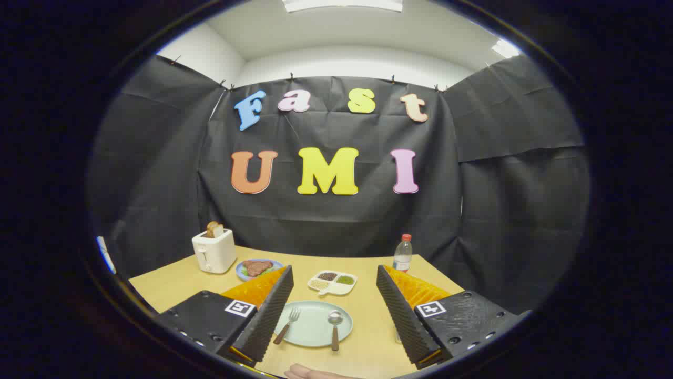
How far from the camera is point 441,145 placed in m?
0.952

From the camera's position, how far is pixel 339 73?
39.60 inches

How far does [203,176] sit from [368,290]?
4.021 ft

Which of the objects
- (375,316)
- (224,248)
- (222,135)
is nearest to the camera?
(375,316)

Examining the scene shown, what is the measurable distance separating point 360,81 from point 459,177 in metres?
1.060

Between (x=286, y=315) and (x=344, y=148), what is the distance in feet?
3.190

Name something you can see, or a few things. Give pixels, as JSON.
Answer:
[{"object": "plate", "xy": [313, 337]}]

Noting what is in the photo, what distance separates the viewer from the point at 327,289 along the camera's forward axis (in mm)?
474

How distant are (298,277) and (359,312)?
0.994ft

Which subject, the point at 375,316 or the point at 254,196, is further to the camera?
the point at 254,196

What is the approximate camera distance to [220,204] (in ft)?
2.895

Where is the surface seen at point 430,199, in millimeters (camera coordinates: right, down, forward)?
(563, 42, 962)

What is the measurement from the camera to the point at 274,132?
959mm

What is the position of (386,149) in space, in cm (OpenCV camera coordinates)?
(28.3, -31.2, 100.1)

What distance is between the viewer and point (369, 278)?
0.581 meters

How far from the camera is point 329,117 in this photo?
99.1cm

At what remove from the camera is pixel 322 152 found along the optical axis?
0.982 metres

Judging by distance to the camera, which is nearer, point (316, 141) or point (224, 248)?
point (224, 248)
